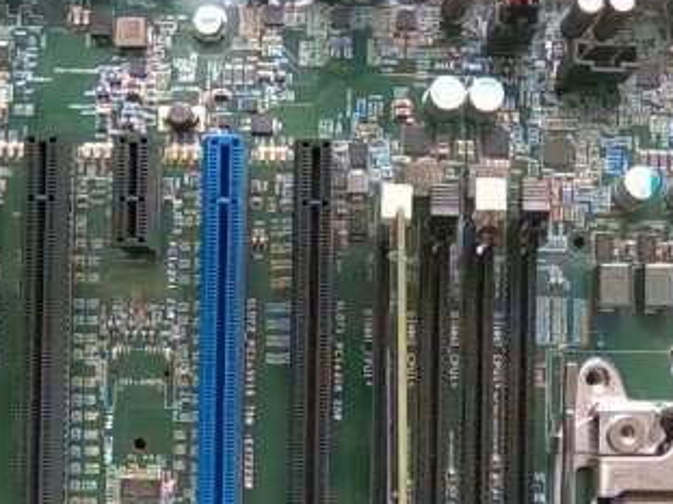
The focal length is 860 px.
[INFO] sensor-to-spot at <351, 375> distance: 20 centimetres
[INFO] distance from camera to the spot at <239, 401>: 19 centimetres
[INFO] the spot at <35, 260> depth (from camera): 20 centimetres
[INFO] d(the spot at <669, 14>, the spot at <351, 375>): 12 centimetres
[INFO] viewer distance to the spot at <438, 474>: 19 centimetres
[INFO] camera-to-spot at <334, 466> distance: 20 centimetres
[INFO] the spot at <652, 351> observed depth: 20 centimetres
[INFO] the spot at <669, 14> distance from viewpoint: 21 centimetres
